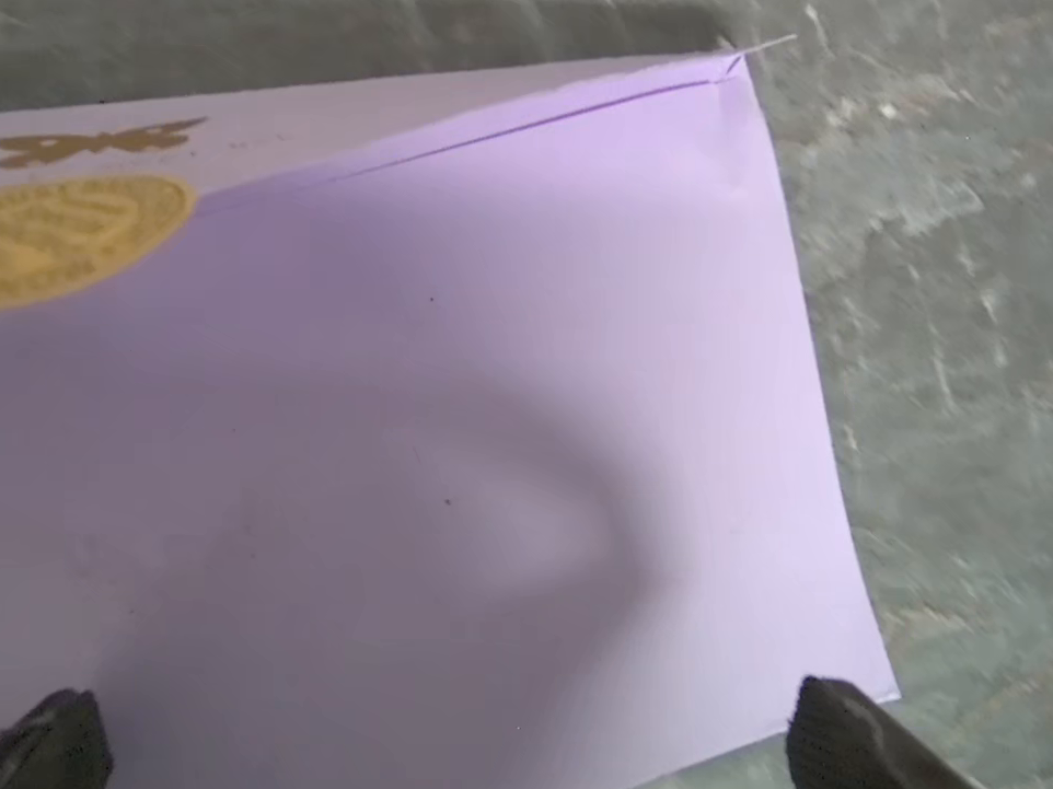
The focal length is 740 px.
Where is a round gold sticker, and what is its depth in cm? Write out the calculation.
Position in the image: (21, 241)
Endpoints: (14, 186), (37, 301)
Size in pixels = sqrt((37 - 14)**2 + (301 - 186)**2) = 117 px
Physical size ~ 1.5 cm
Depth = focal length * physical size / size in pixels = 740 * 1.5 / 117 = 9.5 cm
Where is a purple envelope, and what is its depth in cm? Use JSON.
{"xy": [310, 433], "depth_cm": 10.6}
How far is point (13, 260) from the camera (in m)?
0.100
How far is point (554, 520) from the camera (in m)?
0.114
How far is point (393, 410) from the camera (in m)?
0.110
